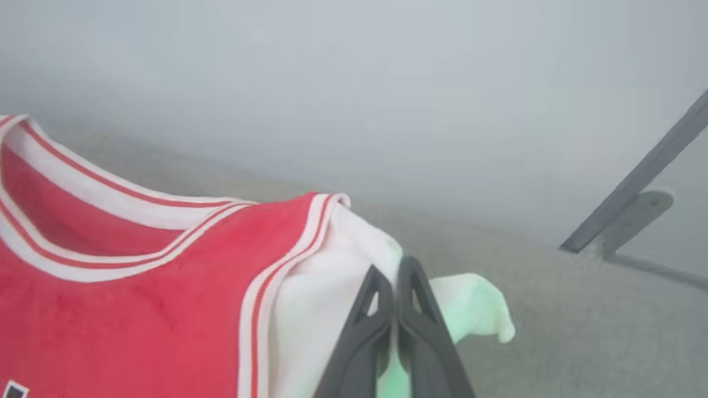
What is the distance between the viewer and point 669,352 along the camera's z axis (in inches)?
8.73

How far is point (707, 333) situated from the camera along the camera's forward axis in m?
0.230

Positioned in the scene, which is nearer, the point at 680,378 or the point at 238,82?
the point at 680,378

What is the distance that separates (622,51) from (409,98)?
0.169m

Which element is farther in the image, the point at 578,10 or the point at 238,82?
the point at 238,82

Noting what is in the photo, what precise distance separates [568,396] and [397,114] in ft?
0.867

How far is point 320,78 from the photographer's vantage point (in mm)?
331

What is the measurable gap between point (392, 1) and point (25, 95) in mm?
485

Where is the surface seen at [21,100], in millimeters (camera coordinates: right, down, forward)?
(-424, -125, 474)

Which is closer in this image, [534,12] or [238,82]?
[534,12]

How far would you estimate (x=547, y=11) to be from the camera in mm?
234

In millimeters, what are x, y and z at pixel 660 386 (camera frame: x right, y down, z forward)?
(203, 125, 209)

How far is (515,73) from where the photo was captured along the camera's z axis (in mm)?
277

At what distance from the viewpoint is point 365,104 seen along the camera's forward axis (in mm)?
343

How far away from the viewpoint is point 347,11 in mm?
271

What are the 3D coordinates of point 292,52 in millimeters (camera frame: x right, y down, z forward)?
(-52, -127, 314)

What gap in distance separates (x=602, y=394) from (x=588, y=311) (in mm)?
55

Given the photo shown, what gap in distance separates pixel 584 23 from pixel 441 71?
108 mm

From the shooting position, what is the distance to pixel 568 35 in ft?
0.797

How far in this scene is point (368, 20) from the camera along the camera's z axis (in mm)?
272

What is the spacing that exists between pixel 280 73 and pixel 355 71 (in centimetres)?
7.3
